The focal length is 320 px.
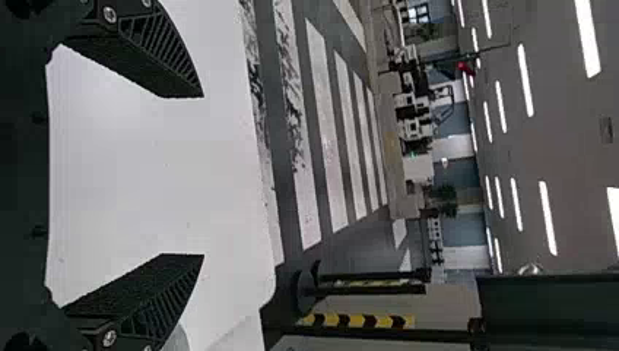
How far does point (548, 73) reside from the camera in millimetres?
4471

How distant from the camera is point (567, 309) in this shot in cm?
119.6

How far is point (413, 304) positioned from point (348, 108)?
2.727 meters

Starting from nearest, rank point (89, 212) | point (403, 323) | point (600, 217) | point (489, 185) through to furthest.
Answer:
point (89, 212), point (403, 323), point (600, 217), point (489, 185)

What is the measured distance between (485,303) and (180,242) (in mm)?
1327

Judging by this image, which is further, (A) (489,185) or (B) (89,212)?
(A) (489,185)

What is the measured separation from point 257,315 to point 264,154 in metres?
1.583

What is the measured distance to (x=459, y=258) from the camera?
13.645 metres

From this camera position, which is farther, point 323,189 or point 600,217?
point 600,217

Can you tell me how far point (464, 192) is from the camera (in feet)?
45.257

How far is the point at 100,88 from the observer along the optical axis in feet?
1.182

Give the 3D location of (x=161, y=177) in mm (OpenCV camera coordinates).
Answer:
(-203, 5, 420)

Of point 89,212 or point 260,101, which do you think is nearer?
point 89,212

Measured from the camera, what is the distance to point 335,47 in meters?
4.214

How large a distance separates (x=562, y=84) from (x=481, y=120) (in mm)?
7371

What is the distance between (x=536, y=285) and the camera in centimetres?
126.3

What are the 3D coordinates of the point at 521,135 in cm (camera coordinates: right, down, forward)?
(411.5, -77.0, 624.8)

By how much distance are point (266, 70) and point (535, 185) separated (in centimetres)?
573.9

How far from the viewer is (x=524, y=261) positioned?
7.321 meters

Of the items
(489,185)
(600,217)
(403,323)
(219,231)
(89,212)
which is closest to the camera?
(89,212)

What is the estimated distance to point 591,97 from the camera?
3359mm

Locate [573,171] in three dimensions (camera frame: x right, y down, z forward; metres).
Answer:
(3.372, -0.029, 4.101)

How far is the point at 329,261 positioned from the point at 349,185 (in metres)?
1.229
